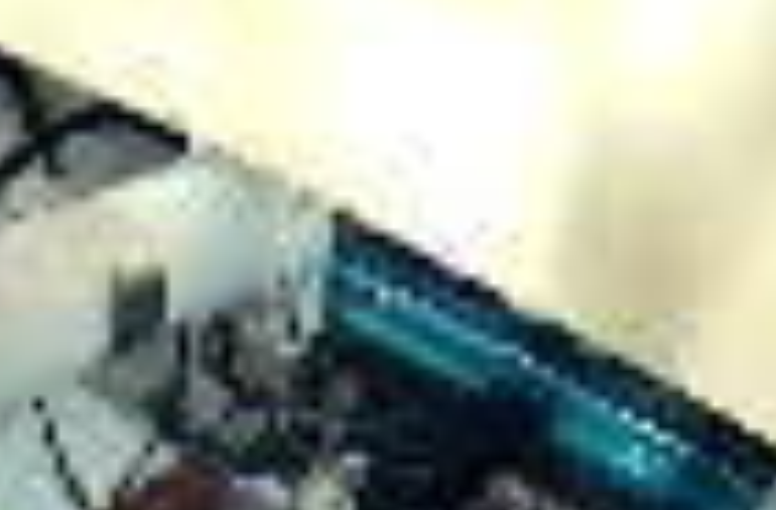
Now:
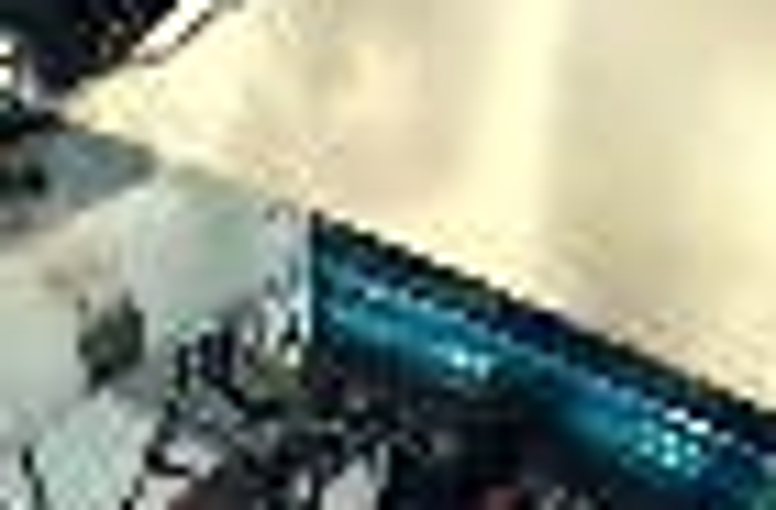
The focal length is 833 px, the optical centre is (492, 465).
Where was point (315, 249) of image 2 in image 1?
[332, 247]
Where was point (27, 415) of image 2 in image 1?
[49, 368]
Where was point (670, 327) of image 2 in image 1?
[664, 349]
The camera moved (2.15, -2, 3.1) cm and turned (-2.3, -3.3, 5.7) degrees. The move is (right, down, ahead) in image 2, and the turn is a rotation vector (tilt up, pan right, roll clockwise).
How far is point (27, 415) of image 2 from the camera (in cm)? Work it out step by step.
Match in image 1: (49, 368)
Lens distortion: too large to triangulate
Estimated depth: about 38.5 cm
